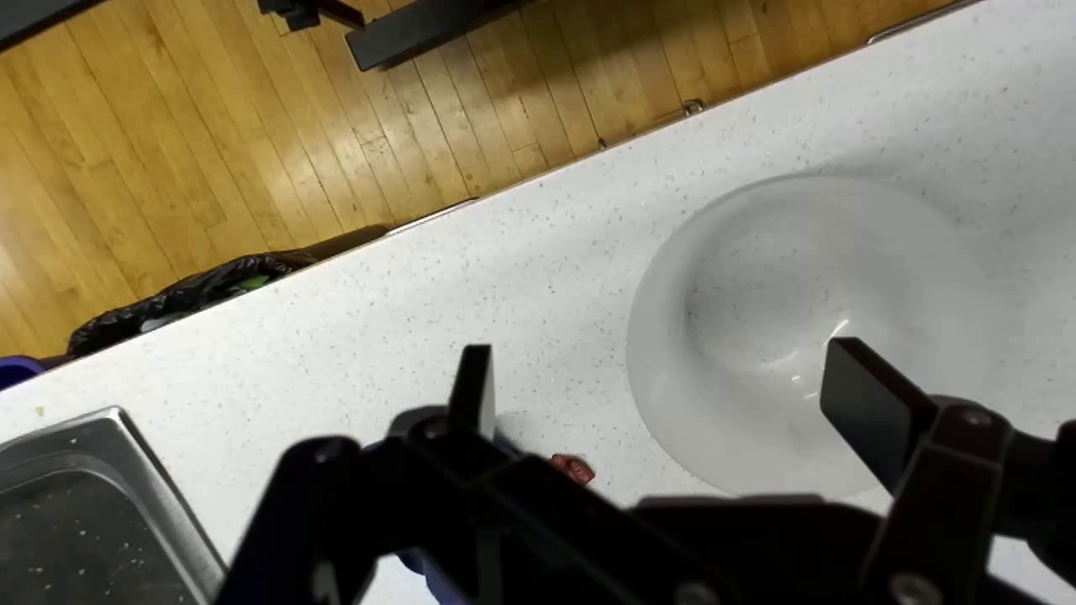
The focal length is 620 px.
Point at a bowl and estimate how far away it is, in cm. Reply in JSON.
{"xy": [816, 257], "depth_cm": 40.4}
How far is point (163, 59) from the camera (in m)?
1.223
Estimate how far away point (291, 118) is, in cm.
124.1
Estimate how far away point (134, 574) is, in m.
0.524
